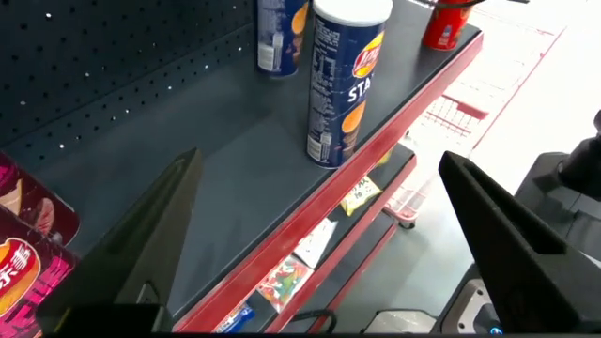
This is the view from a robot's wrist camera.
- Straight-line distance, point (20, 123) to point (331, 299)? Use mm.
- 1020mm
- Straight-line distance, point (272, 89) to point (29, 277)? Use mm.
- 405mm
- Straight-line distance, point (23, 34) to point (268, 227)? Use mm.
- 334mm
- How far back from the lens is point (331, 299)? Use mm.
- 1125mm
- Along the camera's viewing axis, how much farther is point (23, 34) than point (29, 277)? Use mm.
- 150mm
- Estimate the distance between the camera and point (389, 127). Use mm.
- 471mm
